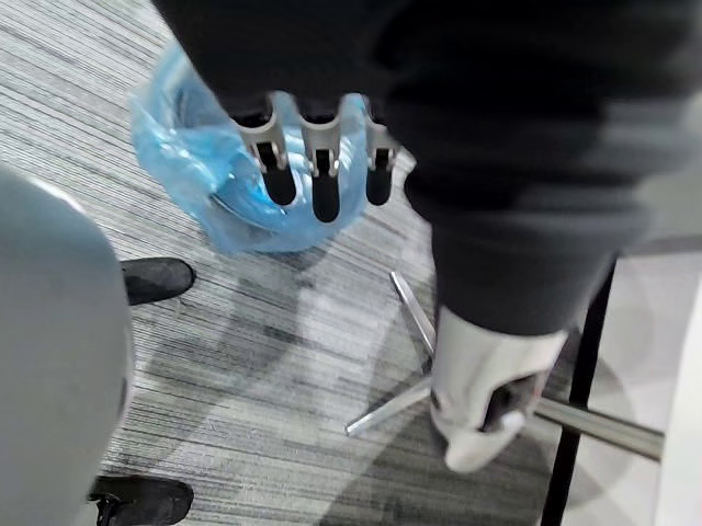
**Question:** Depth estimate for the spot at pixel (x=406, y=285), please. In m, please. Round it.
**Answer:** From where the picture was taken, the spot at pixel (x=406, y=285) is about 0.67 m away.

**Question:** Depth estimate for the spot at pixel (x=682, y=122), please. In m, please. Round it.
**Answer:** From where the picture was taken, the spot at pixel (x=682, y=122) is about 0.04 m away.

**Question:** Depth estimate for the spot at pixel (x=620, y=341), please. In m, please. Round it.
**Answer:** From where the picture was taken, the spot at pixel (x=620, y=341) is about 0.82 m away.

